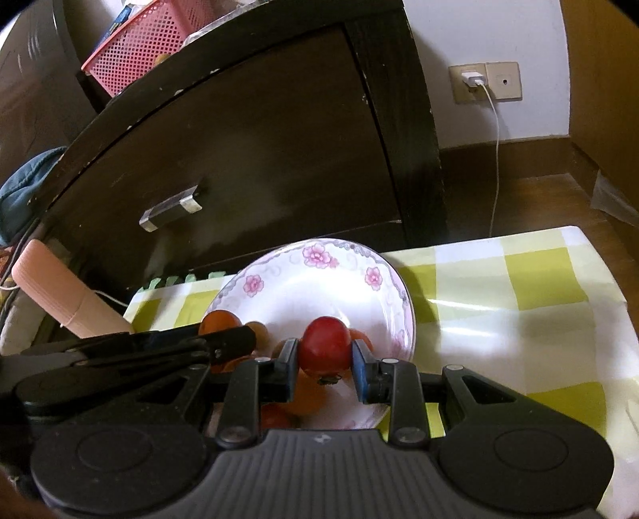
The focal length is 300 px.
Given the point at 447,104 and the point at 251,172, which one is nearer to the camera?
the point at 251,172

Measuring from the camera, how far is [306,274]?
0.262 meters

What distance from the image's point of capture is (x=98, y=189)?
278 millimetres

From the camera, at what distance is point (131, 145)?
236mm

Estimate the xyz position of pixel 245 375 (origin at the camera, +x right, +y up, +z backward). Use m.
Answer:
(-0.024, -0.030, -0.086)

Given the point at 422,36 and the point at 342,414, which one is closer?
the point at 342,414

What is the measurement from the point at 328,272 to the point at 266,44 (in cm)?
19.5

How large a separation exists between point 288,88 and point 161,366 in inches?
8.44

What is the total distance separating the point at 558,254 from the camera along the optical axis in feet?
0.582

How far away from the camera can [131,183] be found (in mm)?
274

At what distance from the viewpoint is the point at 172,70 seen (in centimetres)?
18.0

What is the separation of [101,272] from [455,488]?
552mm

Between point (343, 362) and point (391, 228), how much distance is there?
0.675 feet

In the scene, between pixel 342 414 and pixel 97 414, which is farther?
pixel 342 414

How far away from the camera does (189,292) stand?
344mm

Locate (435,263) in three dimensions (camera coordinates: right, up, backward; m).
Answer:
(0.091, 0.012, -0.226)

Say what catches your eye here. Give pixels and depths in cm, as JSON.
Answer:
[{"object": "red fruit", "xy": [326, 343], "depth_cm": 13.8}]

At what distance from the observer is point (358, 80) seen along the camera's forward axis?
0.193 m
